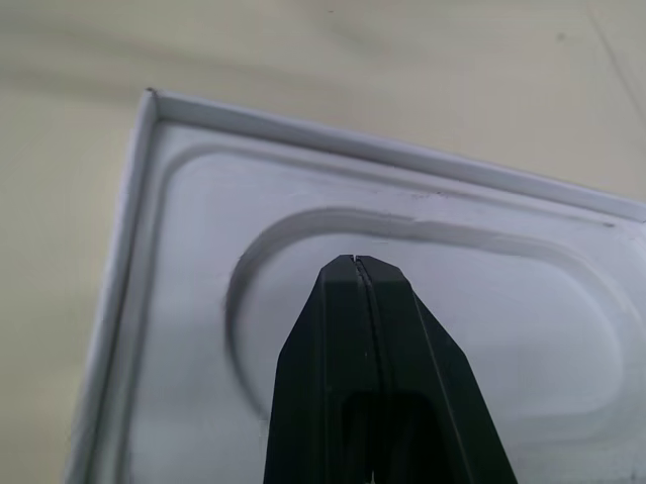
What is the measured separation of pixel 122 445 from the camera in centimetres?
7.3

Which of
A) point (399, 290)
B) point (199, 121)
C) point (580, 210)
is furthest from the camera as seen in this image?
point (580, 210)

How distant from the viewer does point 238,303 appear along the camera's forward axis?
9.5 centimetres

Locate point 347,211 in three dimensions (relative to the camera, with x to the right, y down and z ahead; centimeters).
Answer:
(0.7, -0.9, 11.3)

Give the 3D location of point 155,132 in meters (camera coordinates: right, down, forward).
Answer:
(-0.044, -0.029, 0.103)

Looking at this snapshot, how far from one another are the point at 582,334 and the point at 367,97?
0.11 metres

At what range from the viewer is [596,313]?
0.446 ft

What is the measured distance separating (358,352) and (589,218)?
0.13m

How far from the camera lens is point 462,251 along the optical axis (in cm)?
12.6

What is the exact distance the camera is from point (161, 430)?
0.08 meters

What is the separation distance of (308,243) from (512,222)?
71mm

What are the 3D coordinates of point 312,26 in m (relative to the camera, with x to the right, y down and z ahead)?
(-0.004, -0.086, 0.157)

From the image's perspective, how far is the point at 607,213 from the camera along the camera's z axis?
0.499 ft

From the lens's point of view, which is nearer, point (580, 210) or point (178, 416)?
point (178, 416)

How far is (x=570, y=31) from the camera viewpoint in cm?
23.6

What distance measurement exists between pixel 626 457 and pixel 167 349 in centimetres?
12.4

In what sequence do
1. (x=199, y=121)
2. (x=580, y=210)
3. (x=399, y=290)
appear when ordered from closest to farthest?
(x=399, y=290)
(x=199, y=121)
(x=580, y=210)

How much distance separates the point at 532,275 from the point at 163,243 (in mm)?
115

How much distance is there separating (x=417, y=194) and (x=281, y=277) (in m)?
0.05

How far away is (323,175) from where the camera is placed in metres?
0.12

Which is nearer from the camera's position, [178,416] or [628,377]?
[178,416]

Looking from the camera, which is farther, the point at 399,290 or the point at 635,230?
the point at 635,230

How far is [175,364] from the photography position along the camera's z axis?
82 mm
